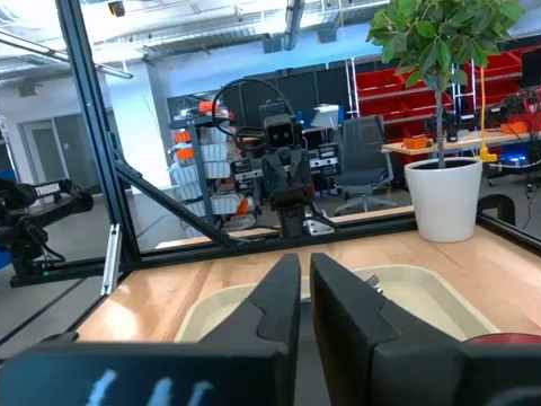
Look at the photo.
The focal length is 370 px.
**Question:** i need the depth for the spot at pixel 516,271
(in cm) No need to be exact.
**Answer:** 51 centimetres

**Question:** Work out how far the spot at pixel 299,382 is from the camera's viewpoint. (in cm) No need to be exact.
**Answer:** 35 centimetres

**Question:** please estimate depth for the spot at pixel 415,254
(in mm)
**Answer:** 623 millimetres

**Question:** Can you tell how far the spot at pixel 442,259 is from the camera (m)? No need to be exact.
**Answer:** 0.58 metres

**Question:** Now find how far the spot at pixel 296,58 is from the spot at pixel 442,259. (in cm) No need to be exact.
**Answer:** 491 centimetres

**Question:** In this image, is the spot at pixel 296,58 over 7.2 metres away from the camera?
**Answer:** no

